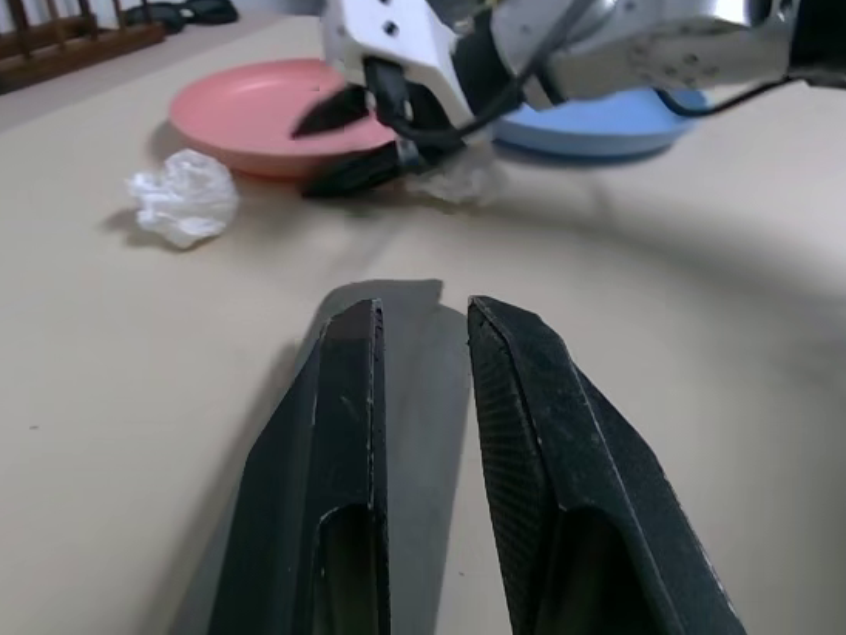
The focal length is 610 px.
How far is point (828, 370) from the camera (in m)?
0.246
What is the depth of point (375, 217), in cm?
34.9
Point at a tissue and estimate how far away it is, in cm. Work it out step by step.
Location: (189, 203)
Opposite edges: (138, 218), (231, 179)
Span in pixels = sqrt((231 - 138)^2 + (218 - 179)^2) = 101 px
Real span ≈ 5.4 cm
Distance from the camera = focal length * real span / span in pixels = 610 * 5.4 / 101 = 32.6 cm
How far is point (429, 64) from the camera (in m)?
0.283
